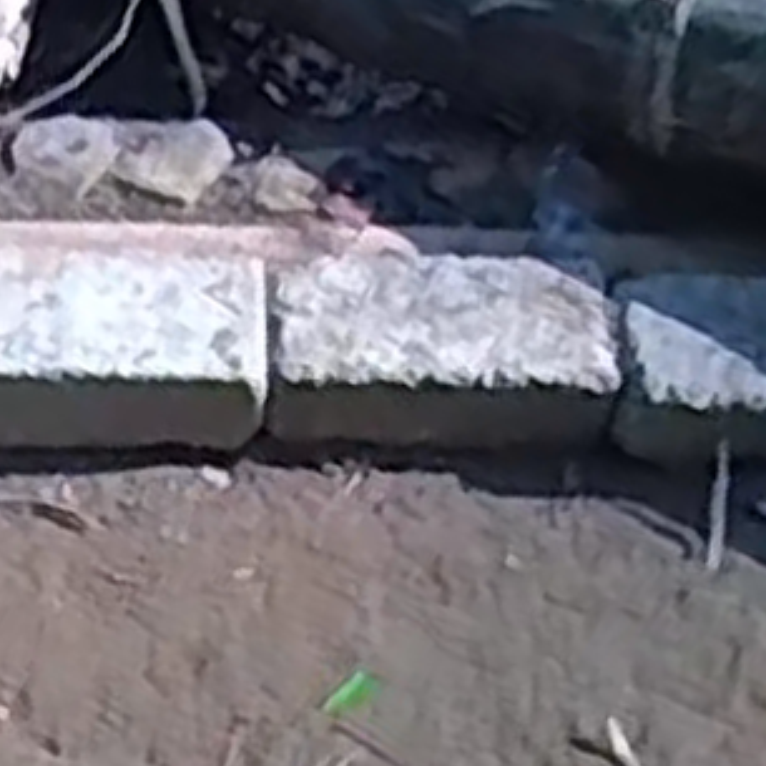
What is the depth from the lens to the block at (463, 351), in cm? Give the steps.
Opposite edges: (271, 347), (618, 358)
Real size across the line of sight ≈ 21.6 cm
Size in pixels = √((618 − 271)² + (358 − 347)²) = 347 px
Focal length ≈ 1820 px
Depth = focal length × real size / size in pixels = 1820 × 21.6 / 347 = 113.3 cm
